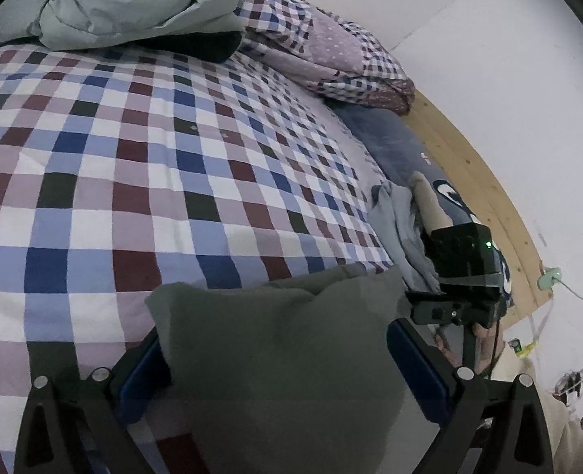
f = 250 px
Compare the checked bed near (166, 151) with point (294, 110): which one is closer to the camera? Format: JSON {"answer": "checked bed near (166, 151)"}
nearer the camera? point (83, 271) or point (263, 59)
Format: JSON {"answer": "point (83, 271)"}
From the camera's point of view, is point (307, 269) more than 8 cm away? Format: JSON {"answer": true}
